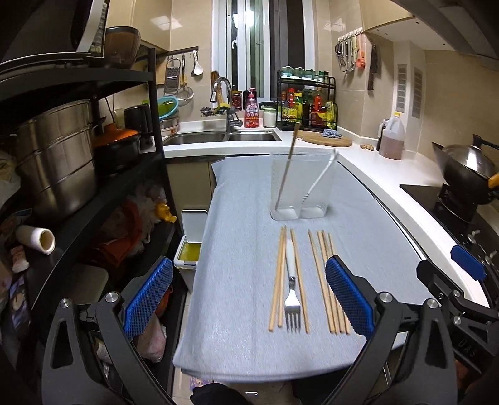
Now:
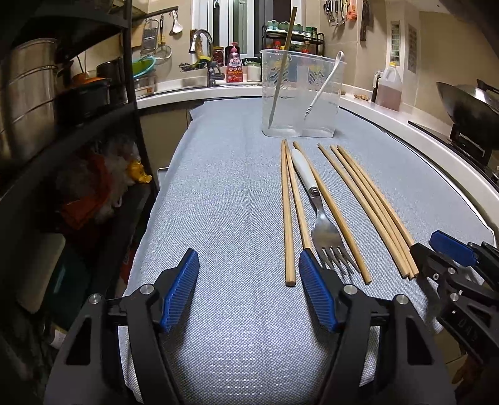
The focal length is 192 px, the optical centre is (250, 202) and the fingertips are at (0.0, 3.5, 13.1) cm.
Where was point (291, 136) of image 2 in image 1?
[291, 218]
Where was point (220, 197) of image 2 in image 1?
[239, 279]
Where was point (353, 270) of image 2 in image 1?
[301, 326]
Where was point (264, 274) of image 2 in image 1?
[258, 324]
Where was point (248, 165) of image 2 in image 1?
[257, 256]
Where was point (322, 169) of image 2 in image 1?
[305, 256]
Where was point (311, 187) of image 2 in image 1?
[291, 276]
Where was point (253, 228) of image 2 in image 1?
[255, 301]
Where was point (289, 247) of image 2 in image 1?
[272, 312]
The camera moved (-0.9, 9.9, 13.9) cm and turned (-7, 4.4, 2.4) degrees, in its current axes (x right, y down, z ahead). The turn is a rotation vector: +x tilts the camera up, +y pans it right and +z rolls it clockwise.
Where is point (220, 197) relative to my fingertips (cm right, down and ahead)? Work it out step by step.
Match in image 1: (239, 279)
Lens distortion: too large to triangulate
Depth by eye ≈ 18.0 cm
Right of the camera = (x - centre x) · depth / focal length = (220 - 250) · 18.0 / 192 = -2.8 cm
Down from the camera = (y - centre y) · depth / focal length = (197 - 202) · 18.0 / 192 = -0.5 cm
From the fingertips = (right, down, depth) - fingertips = (-2.8, -0.5, 18.0) - (0.0, 3.5, 13.1) = (-2.8, -4.0, 4.9) cm
Between the fingers? no
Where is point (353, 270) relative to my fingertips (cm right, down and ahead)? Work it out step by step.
Match in image 1: (301, 326)
Lens distortion: too large to triangulate
Depth by eye ≈ 11.6 cm
Right of the camera ≈ 7.3 cm
Down from the camera ≈ 4.8 cm
From the fingertips = (right, down, depth) - fingertips = (7.3, 4.8, 11.6) - (0.0, 3.5, 13.1) = (7.3, 1.3, -1.5) cm
Between the fingers? no
